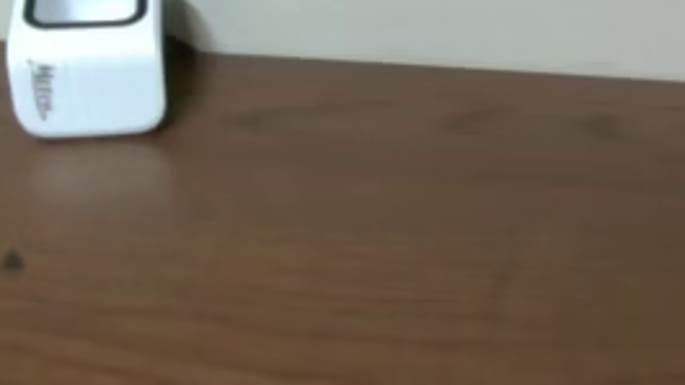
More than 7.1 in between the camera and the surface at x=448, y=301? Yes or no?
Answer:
Yes.
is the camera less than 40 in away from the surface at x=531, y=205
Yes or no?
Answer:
Yes.
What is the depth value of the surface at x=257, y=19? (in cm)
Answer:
60.2 cm.
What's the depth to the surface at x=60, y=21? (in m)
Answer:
0.496 m.
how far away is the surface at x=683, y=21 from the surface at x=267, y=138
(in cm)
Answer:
29.0 cm.
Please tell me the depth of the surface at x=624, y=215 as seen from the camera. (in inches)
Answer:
17.4 in.
